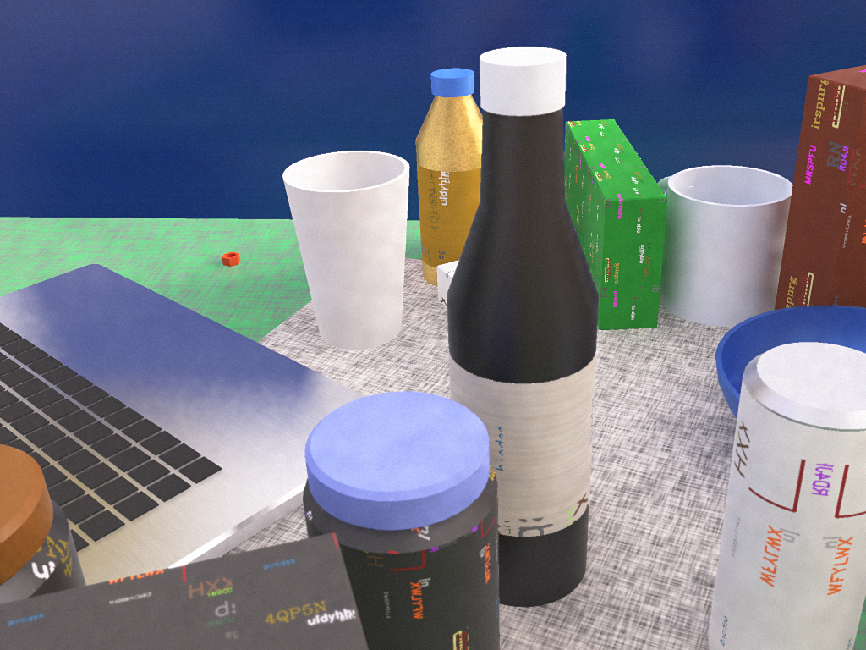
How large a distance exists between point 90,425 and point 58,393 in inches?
1.77

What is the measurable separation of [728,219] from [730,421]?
13.7cm

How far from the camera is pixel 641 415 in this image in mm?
532

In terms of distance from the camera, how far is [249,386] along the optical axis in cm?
55.7

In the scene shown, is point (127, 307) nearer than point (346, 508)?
No

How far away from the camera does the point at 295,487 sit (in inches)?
18.44

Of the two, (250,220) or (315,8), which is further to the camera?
(315,8)

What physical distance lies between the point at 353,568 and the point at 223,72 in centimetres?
76.7

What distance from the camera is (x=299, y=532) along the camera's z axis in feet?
1.494

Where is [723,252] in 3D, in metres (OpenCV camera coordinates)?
(0.188, -0.047, 0.597)

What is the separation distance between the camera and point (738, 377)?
51.8 centimetres

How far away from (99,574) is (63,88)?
0.714m

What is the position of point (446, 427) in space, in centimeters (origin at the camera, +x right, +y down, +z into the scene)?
(0.5, 3.4, 30.5)

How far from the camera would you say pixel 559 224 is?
1.115 ft

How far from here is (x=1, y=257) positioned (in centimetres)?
78.3

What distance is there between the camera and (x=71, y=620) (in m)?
0.184

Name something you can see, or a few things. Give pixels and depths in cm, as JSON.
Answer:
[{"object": "bottle", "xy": [448, 168], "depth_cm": 64.6}, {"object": "cup", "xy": [352, 242], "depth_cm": 57.0}]

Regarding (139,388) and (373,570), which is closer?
(373,570)
